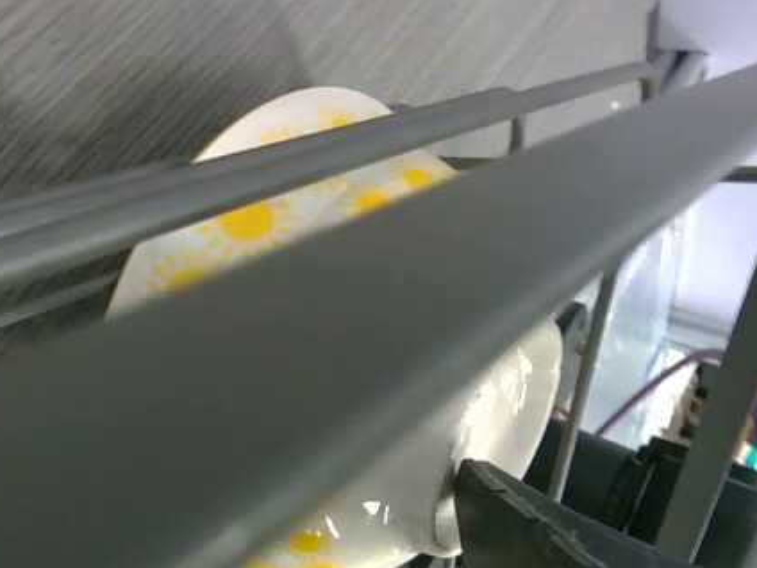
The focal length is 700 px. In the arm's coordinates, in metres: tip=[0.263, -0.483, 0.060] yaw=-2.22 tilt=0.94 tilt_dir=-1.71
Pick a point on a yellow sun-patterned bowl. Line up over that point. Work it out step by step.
Yellow sun-patterned bowl: pixel (393, 513)
Spot straight below the gripper: (275, 459)
Error right in the image ≈ -0.002 m
Error up in the image ≈ 0.003 m
Image right, in the arm's axes = (cos(yaw), sin(yaw)) = (cos(-2.22), sin(-2.22)) = (-0.605, -0.797)
Image up, in the arm's axes = (-sin(yaw), cos(yaw)) = (0.797, -0.605)
Move = error right × image right + error up × image up = -0.002 × (-0.605, -0.797) + 0.003 × (0.797, -0.605) = (0.004, 0.000) m
Target = tip + move = (0.263, -0.483) + (0.004, 0.000) = (0.267, -0.483) m
Length of the move = √(0.004² + 0.000²) = 0.004 m
Already lined up (within 0.02 m)? 0.004 < 0.02, so yes
